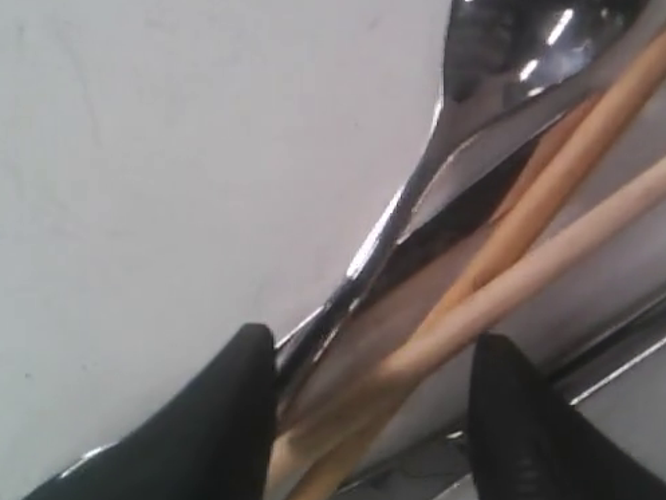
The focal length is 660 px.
Input: need to line up on the wooden chopsticks at (580, 158), how much each way
Output: Right: 3.6 cm / up: 4.5 cm.
Input: need to line up on the steel spoon at (542, 10), how much each way
Output: Right: 2.8 cm / up: 6.9 cm.
Input: Distance from the jaw tips to the wooden chopsticks at (580, 158) along the approach axis?
Output: 1.0 cm.
